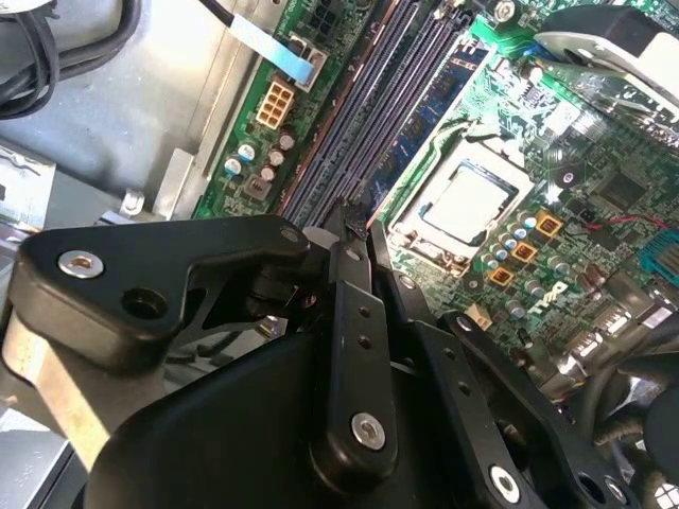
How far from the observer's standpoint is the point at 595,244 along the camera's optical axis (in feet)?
0.76

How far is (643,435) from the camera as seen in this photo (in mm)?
181

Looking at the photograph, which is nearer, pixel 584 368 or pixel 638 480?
pixel 638 480

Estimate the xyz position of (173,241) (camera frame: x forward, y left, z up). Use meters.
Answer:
(0.086, 0.034, 0.003)

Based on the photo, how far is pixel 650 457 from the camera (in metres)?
0.17

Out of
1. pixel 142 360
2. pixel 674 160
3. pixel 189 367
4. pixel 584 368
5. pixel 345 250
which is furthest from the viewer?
pixel 189 367

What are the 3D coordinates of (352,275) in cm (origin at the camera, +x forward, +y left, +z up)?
(11.4, -0.4, -0.6)

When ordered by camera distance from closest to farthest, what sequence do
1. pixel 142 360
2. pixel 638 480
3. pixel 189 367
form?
pixel 142 360 < pixel 638 480 < pixel 189 367

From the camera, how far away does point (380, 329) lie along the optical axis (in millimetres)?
91

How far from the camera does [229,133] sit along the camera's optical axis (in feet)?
0.68

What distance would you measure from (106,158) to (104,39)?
6.0cm

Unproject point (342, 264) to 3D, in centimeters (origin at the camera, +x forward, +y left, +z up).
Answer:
(11.7, -0.1, -0.3)

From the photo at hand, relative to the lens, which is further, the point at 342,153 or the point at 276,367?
the point at 342,153

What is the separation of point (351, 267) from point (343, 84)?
9.8 centimetres

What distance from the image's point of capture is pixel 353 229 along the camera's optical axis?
5.62 inches

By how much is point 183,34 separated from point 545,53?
0.16 metres

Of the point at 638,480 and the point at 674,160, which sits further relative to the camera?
the point at 674,160

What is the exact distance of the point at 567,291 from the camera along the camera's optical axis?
24.6cm

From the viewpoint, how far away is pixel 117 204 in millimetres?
218

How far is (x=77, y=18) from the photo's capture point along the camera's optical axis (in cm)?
18.7

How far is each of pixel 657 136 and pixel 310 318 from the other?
158 millimetres

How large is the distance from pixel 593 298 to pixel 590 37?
17.3 centimetres

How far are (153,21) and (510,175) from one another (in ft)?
0.60
